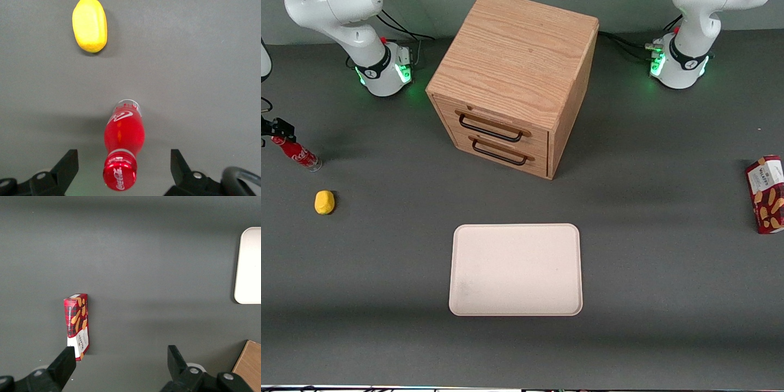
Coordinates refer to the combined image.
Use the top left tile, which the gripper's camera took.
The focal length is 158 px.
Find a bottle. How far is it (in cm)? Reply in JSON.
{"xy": [123, 141], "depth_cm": 15.1}
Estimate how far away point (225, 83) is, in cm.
29.7
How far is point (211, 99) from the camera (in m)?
0.302
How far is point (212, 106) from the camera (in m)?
0.305
